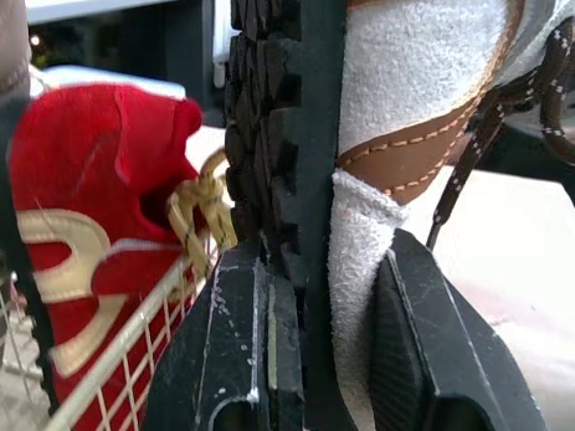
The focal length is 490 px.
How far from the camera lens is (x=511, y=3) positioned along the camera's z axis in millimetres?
70

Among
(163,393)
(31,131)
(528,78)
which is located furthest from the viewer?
(31,131)

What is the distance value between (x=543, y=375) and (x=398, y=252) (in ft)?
1.00

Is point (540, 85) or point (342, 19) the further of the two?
point (540, 85)

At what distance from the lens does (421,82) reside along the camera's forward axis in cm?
7.2

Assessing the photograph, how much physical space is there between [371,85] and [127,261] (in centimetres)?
11.7

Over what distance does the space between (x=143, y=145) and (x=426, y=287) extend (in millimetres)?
110

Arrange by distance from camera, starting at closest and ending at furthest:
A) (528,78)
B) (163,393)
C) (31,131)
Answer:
(163,393) → (528,78) → (31,131)

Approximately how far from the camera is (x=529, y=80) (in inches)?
3.71

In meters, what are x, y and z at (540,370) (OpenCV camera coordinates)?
(0.167, 0.102, 0.325)

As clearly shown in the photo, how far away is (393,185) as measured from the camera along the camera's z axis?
0.246 feet

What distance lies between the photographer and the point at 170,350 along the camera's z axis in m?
0.07

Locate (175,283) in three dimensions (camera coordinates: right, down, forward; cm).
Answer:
(-3.9, 2.3, 16.8)

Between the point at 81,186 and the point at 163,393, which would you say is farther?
the point at 81,186

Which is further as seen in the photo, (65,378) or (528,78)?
(65,378)

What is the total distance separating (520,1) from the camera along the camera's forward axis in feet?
0.23

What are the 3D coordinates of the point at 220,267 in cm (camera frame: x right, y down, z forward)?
(-1.0, 0.8, 7.4)

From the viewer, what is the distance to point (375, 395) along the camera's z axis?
74 millimetres

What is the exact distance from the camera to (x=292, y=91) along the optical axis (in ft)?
0.25

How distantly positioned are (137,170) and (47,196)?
0.03m

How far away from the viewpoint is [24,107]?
15.7 centimetres

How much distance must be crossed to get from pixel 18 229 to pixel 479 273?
364mm
